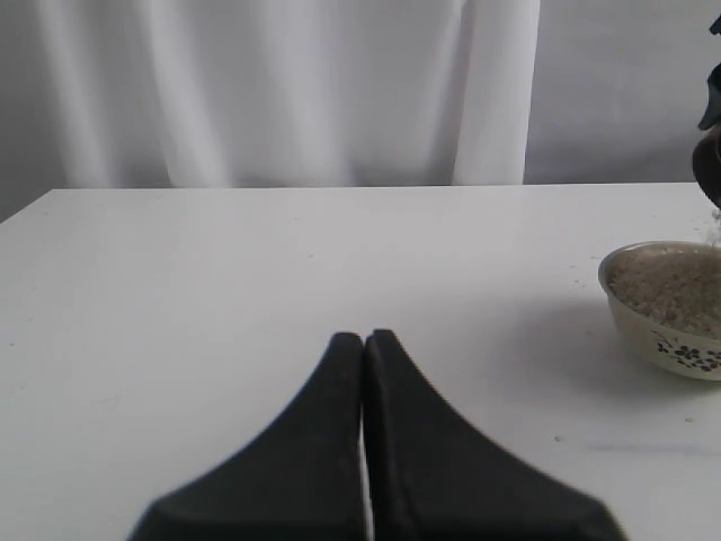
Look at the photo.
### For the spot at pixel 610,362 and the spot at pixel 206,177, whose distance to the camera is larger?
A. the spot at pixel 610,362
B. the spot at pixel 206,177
B

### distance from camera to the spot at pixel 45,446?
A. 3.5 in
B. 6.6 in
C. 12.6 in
C

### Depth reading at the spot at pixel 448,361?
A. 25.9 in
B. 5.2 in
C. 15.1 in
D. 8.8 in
C

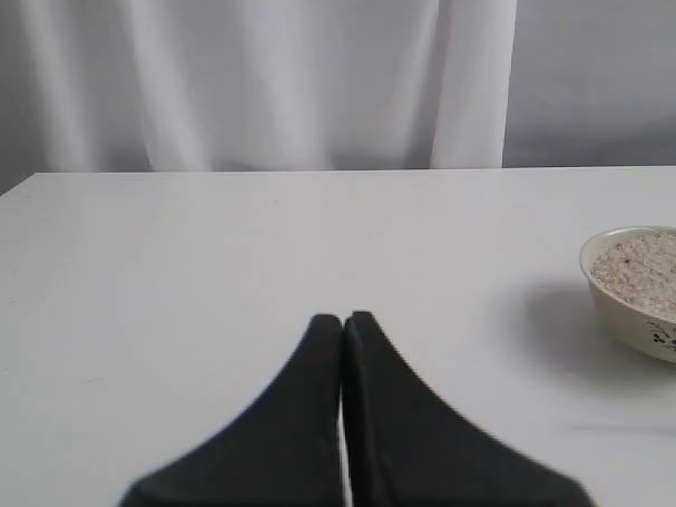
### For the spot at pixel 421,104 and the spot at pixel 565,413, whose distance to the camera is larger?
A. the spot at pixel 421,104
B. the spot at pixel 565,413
A

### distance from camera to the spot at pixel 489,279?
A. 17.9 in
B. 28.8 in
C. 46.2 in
A

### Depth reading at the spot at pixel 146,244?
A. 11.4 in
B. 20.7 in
B

